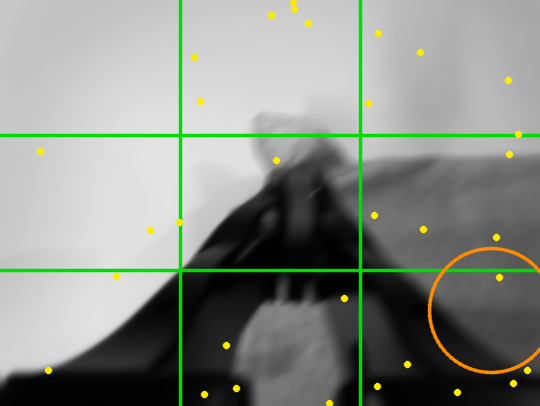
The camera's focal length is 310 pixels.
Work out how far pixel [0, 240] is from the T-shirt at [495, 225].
Approximately 276 millimetres.
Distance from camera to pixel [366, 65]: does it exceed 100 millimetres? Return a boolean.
True
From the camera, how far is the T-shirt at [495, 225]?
Approximately 168 millimetres.
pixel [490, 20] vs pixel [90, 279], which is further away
Pixel [490, 20].
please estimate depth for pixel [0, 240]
Approximately 174 millimetres.
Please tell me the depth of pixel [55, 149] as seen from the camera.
Approximately 180 millimetres.
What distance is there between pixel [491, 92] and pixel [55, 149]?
Approximately 278 millimetres.
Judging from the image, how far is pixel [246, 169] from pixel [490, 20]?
Approximately 207 millimetres.
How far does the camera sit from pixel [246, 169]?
Approximately 186 millimetres.
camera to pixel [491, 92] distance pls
Approximately 200 millimetres.
